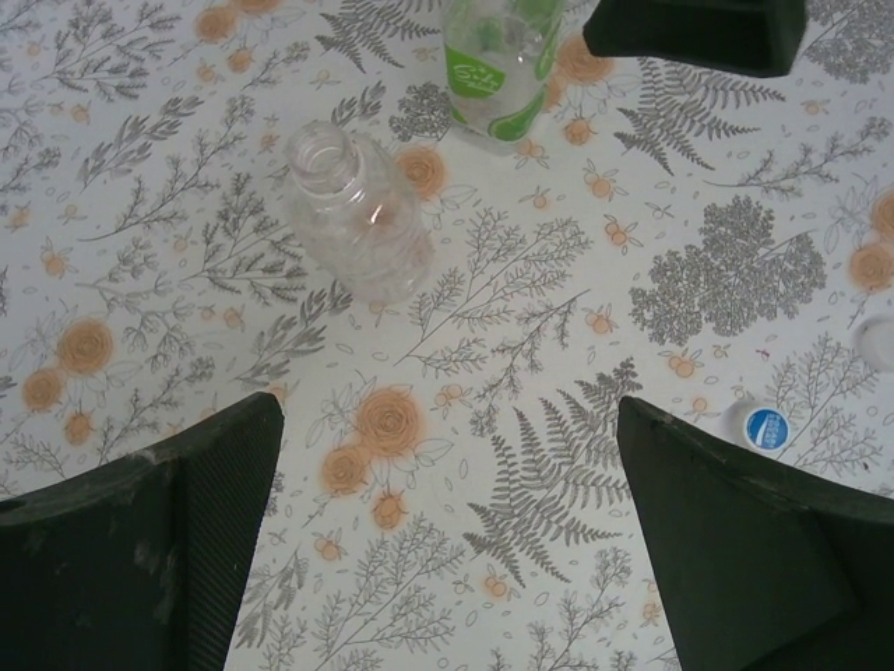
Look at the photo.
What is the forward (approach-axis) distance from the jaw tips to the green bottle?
Still 8.3 inches.
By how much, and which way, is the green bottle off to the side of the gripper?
It comes to 1.0 inches to the right.
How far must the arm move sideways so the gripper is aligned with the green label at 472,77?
Around 0.5 inches to the right.
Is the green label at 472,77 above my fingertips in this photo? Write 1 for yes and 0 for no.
1.
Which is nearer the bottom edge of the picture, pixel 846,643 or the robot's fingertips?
Pixel 846,643 is nearer the bottom of the picture than the robot's fingertips.
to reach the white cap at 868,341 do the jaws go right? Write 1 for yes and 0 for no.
1
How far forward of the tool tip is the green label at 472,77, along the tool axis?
8.8 inches ahead.
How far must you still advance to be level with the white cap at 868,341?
Looks like 5.6 inches.
